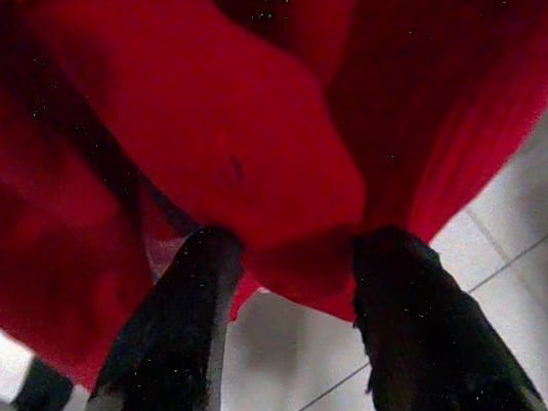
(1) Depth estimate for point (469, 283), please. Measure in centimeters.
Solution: 69.5
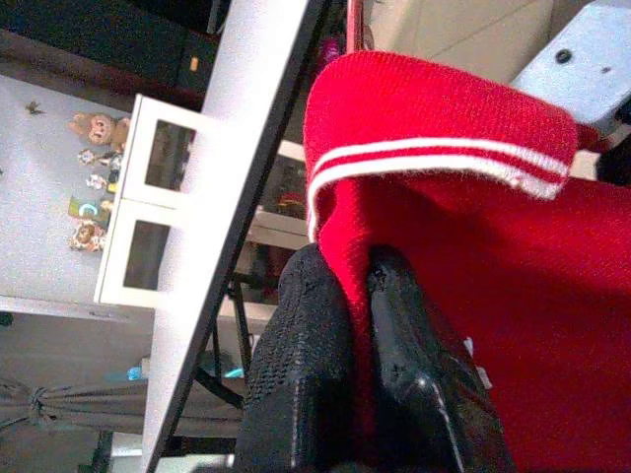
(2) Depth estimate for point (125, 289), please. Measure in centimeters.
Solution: 123.4
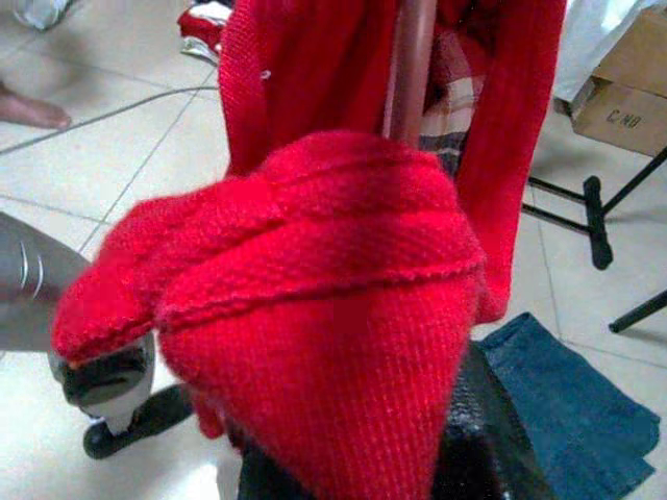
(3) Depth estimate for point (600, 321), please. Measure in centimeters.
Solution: 96.2
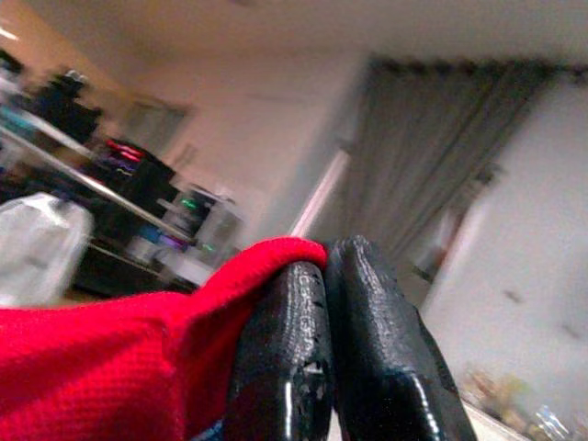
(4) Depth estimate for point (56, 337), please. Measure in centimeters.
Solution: 6.3
